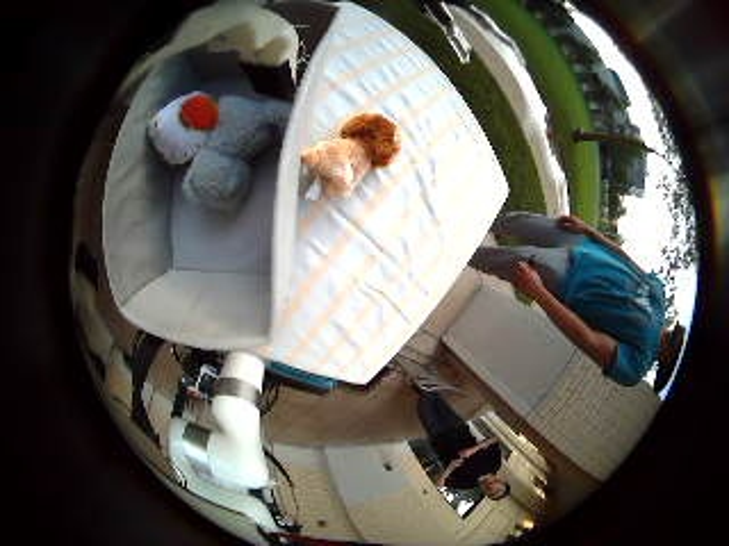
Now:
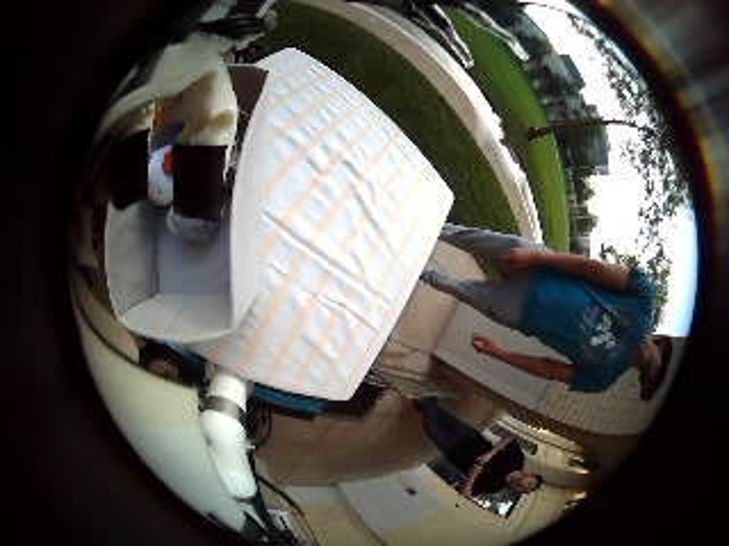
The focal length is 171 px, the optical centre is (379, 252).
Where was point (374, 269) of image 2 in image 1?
[421, 259]
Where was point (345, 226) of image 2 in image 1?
[399, 207]
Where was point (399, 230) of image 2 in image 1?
[453, 220]
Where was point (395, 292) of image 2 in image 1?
[436, 284]
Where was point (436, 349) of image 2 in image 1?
[445, 334]
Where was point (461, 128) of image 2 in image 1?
[510, 114]
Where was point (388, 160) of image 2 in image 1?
[453, 138]
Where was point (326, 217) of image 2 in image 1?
[380, 194]
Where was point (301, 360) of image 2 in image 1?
[329, 344]
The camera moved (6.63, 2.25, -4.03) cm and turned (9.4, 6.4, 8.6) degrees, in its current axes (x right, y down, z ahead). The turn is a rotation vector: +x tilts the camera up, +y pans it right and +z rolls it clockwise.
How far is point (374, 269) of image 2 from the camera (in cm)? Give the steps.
Match in image 1: (421, 259)
Lens distortion: small
With the camera's turn undone = (421, 259) rotated by (-9.4, -6.4, -8.6) degrees = (404, 282)
Shift in x = 404 − 374 = 30 px
Pixels from centre = 404 − 379 = 25 px
Depth = (focal length × move right − pixels from centre × move ahead) ÷ shift = (171 × 6.63 − 25 × (-4.03)) ÷ 30 = (1133.73 − (-100.75)) ÷ 30 = 1234.48 ÷ 30 = 41.1 cm
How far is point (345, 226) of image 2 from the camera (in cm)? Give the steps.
Match in image 1: (399, 207)
Lens distortion: small
With the camera's turn undone = (399, 207) rotated by (-9.4, -6.4, -8.6) degrees = (375, 235)
Shift in x = 375 − 345 = 30 px
Pixels from centre = 375 − 379 = -4 px
Depth = (focal length × move right − pixels from centre × move ahead) ÷ shift = (171 × 6.63 − (-4) × (-4.03)) ÷ 30 = (1133.73 − 16.12) ÷ 30 = 1117.61 ÷ 30 = 37.3 cm
